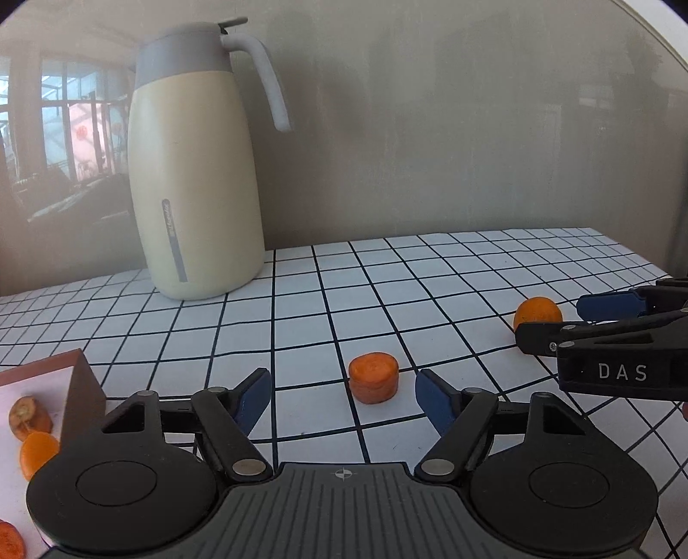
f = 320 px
| camera range to the checked cloth at (x=301, y=310) | 27.5 cm |
| the cream jug at (x=196, y=172) camera range | 24.0 cm |
| the brown-rimmed tray at (x=82, y=366) z-depth | 15.1 cm |
| point (x=534, y=114) depth beyond the carrot chunk at (x=373, y=379) | 20.7 cm |
| point (x=479, y=284) distance from the carrot chunk at (x=373, y=379) | 18.4 cm |
| distance from camera to point (x=135, y=188) | 24.4 cm |
| point (x=307, y=61) depth value | 31.5 cm |
